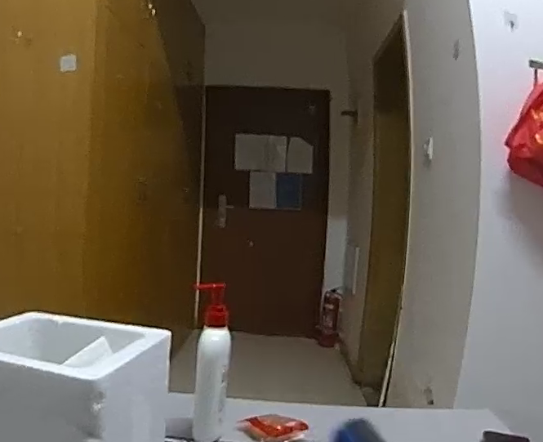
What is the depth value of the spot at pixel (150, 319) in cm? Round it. 257 centimeters.
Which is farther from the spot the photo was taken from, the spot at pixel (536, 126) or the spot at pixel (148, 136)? The spot at pixel (148, 136).
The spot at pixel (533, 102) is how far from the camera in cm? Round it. 142 centimeters.
